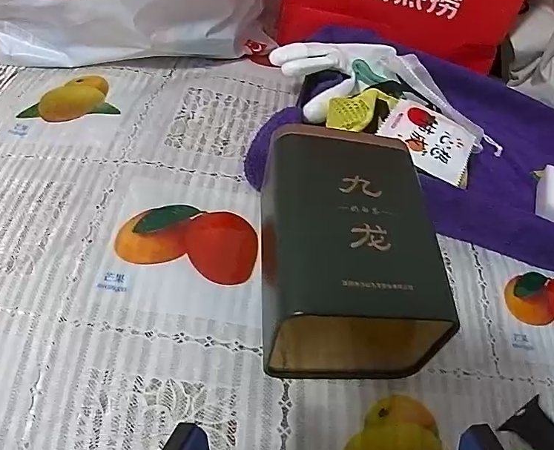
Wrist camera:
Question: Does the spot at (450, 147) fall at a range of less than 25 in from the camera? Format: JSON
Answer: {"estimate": true}

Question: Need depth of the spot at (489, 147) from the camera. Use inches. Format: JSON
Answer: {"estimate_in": 15.2}

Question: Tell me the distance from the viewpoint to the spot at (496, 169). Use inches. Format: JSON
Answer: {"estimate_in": 14.2}

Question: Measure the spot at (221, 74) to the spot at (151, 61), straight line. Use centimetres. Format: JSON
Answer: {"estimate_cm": 6.8}

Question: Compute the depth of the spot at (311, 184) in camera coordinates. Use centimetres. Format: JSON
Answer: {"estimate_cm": 21.6}

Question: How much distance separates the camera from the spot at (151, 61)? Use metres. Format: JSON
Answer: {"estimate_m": 0.391}

